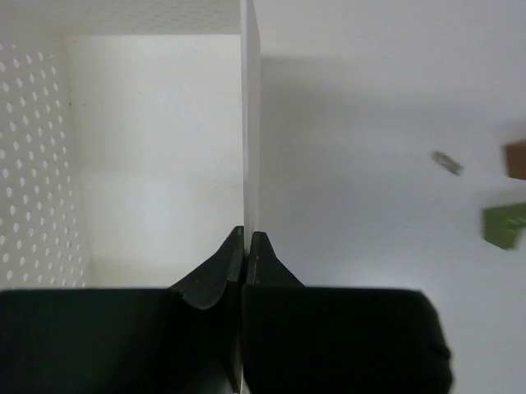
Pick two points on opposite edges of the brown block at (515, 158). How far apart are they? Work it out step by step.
True span ≈ 3.0 cm
Endpoints: (515, 143), (515, 177)
Span in pixels = 177 - 143 = 34 px
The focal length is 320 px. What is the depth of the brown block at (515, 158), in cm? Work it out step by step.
Depth = focal length · true span / span in pixels = 320 · 3.0 / 34 = 28.2 cm
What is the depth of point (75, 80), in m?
0.188
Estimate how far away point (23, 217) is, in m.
0.176
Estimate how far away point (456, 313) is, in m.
0.319
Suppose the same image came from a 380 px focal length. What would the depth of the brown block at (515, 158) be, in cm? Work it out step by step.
Depth = focal length · true span / span in pixels = 380 · 3.0 / 34 = 33.5 cm
